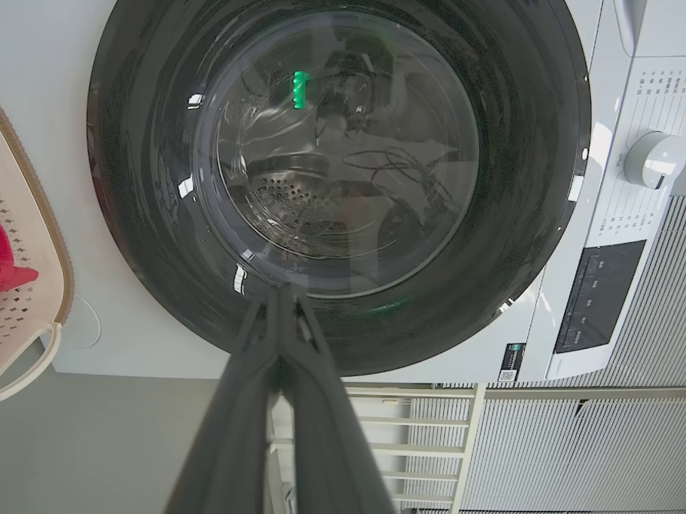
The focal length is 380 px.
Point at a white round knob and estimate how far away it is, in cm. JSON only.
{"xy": [654, 159], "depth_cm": 32.7}
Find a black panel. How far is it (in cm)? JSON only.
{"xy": [598, 294], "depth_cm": 39.7}
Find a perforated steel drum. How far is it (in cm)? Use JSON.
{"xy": [298, 200], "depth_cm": 41.9}
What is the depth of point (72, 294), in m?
0.45
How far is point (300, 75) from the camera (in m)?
0.37
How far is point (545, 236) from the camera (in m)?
0.34
